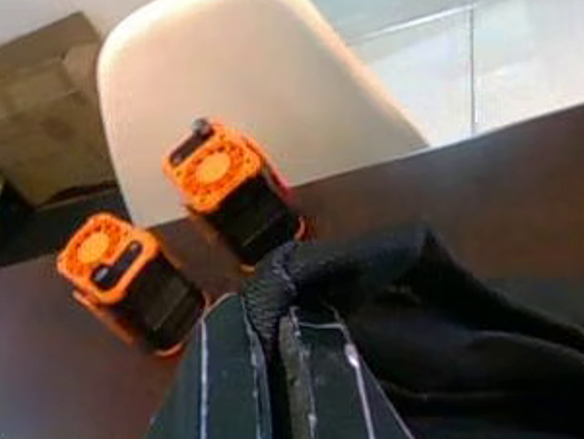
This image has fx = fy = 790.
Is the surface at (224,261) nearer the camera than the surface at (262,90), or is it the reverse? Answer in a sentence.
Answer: Of the two, the surface at (224,261) and the surface at (262,90), the one nearest the camera is the surface at (224,261).
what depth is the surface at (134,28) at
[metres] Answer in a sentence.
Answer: The z-distance from the camera to the surface at (134,28) is 0.876m.
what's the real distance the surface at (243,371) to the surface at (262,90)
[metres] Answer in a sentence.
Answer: As the crow flies, the surface at (243,371) to the surface at (262,90) is 0.813m.
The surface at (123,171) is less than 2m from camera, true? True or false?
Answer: True
